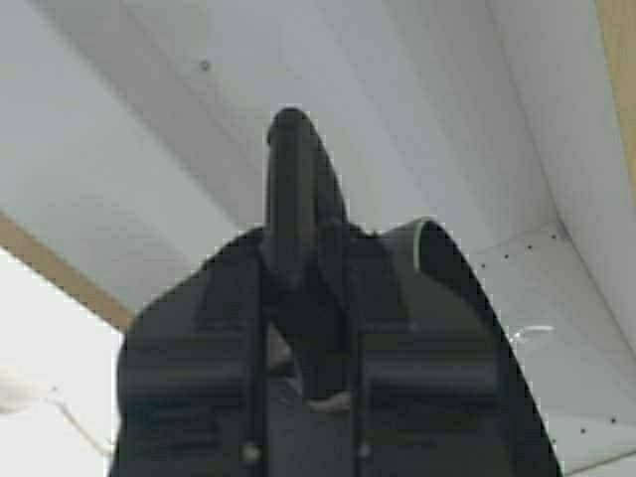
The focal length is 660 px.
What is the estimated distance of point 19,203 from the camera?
2.226ft

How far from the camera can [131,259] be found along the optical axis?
0.761 metres

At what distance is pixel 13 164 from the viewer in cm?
64.6

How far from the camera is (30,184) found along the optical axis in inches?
26.29

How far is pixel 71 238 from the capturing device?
0.726m

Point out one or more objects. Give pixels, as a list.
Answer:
- pot [442, 262]

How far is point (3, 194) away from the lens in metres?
0.667

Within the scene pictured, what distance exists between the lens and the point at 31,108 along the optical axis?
60.0 centimetres

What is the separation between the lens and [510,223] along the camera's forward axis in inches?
30.08
